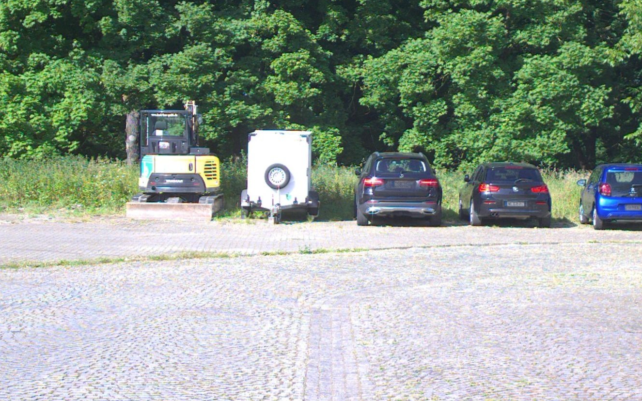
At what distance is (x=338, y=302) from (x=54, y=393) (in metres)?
8.26

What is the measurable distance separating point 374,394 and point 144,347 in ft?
9.76

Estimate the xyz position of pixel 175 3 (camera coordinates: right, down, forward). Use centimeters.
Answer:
(-455, -614, 5194)

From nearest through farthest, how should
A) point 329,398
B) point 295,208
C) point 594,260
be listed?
point 329,398 < point 594,260 < point 295,208

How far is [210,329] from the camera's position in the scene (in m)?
15.7

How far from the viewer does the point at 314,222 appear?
3795 centimetres

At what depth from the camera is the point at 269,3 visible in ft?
162

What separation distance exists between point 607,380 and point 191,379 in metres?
3.02

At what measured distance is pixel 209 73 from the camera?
4777 cm

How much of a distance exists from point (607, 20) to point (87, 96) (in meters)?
21.4

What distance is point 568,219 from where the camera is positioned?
131 feet

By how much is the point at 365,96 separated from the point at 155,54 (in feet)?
27.4

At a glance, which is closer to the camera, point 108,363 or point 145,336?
point 108,363

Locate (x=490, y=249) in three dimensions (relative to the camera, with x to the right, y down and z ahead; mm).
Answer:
(2990, 862, 29323)

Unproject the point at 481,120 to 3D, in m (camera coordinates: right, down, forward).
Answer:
(4.92, -2.42, 50.70)

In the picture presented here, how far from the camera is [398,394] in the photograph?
11710 millimetres

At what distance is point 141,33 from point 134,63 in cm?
97

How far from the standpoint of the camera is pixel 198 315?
17168 mm

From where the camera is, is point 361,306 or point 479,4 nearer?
point 361,306

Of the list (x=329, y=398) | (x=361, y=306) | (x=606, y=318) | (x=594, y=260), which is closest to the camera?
(x=329, y=398)

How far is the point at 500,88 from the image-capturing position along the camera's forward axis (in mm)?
53079

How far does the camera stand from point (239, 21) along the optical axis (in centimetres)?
4940

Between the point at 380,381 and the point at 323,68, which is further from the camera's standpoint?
the point at 323,68
